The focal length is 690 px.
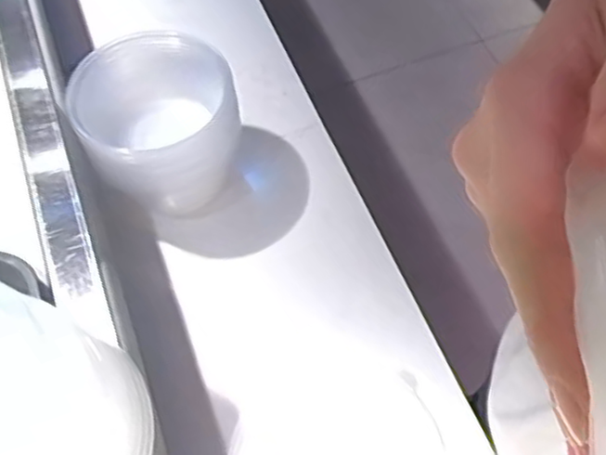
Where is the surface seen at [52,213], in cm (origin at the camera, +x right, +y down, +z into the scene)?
(-15.0, -0.9, 42.6)

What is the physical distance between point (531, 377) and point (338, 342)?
0.155m

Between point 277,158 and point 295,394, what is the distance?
8.16 inches

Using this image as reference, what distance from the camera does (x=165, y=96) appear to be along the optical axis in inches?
21.95

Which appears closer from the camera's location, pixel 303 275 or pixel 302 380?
pixel 302 380

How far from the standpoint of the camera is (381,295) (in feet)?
1.697

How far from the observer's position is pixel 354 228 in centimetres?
56.0

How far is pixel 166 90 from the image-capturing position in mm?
555

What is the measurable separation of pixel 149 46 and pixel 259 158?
12.6cm

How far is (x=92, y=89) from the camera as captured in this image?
52.2 centimetres

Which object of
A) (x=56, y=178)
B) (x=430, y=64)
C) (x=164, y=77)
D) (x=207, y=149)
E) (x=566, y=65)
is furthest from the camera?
(x=430, y=64)

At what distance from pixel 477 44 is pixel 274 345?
141.9 cm

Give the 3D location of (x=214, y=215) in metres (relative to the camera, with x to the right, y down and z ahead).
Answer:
(-0.071, -0.009, 0.568)

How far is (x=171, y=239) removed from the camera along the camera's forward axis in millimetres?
562

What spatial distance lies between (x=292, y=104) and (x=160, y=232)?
0.167m

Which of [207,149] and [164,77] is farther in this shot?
[164,77]

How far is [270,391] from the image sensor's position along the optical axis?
48.1 centimetres

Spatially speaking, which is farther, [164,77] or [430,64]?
[430,64]

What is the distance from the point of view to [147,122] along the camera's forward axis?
0.558m

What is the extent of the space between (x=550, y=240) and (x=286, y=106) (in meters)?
0.492

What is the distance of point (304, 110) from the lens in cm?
62.0

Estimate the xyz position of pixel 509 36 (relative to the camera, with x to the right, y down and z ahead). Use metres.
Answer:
(0.539, -0.497, 1.780)

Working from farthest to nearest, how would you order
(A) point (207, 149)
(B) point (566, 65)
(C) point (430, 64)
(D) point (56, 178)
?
(C) point (430, 64)
(A) point (207, 149)
(D) point (56, 178)
(B) point (566, 65)
